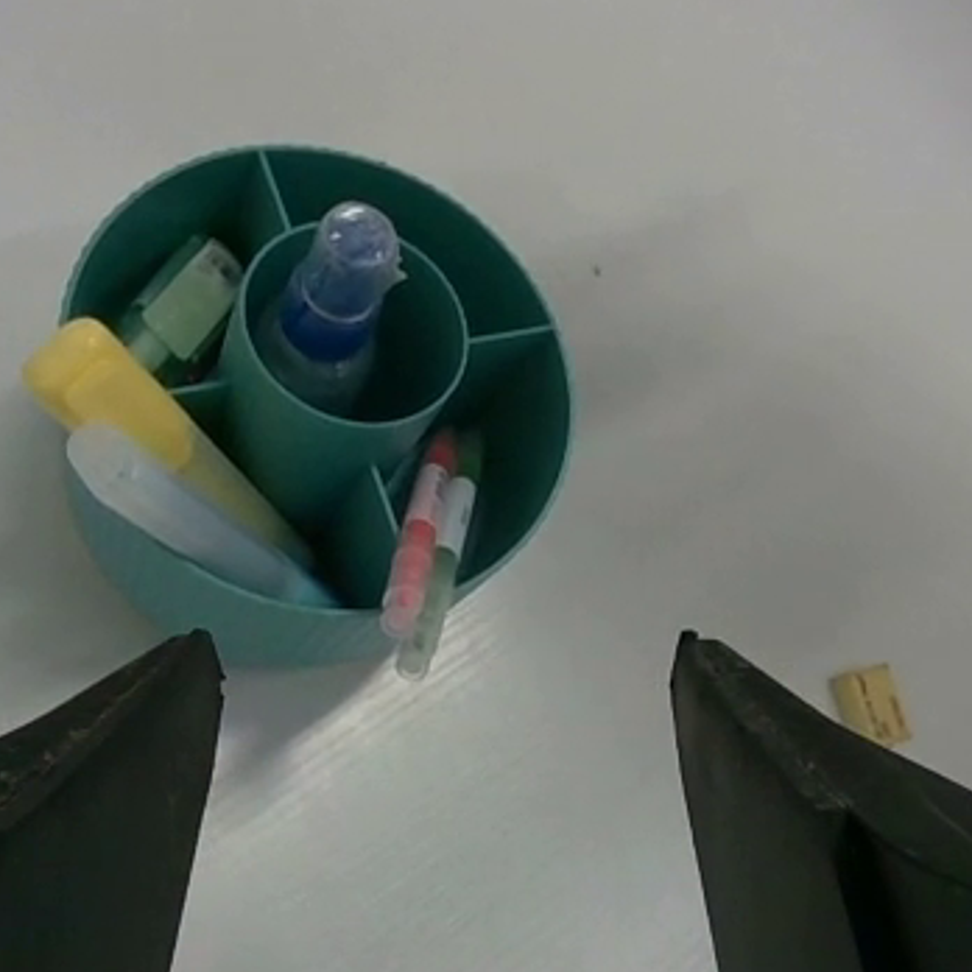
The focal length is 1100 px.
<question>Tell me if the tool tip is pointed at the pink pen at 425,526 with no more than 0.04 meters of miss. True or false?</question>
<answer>False.</answer>
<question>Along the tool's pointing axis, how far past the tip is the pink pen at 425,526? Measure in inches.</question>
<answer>Around 4.3 inches forward.</answer>
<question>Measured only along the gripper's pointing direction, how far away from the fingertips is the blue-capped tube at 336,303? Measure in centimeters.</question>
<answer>Estimated 12.9 centimeters.</answer>
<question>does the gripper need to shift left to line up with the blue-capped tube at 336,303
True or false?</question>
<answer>True.</answer>
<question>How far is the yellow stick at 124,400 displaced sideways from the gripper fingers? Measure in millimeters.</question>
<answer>From here, 81 millimeters left.</answer>
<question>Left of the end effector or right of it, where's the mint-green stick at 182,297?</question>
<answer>It's left for the mint-green stick at 182,297.</answer>
